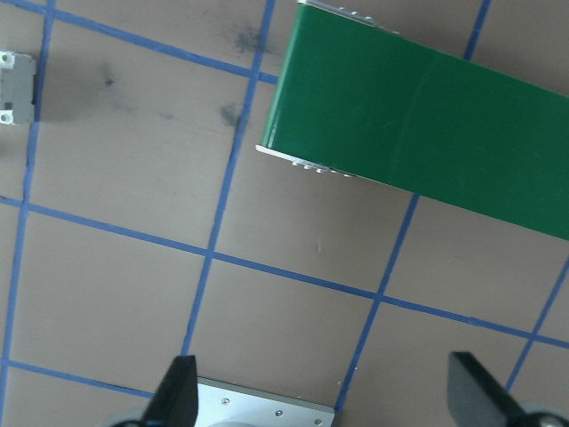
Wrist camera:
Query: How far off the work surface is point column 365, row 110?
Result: Its height is 7.2 centimeters.
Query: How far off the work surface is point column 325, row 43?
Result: Its height is 7.2 centimeters.
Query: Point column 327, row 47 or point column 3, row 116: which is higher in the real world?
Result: Point column 327, row 47 is higher.
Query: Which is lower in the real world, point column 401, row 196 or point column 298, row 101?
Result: It's point column 401, row 196.
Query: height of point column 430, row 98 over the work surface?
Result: It's 7.2 centimeters up.
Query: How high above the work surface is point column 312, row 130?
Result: Its height is 7.3 centimeters.
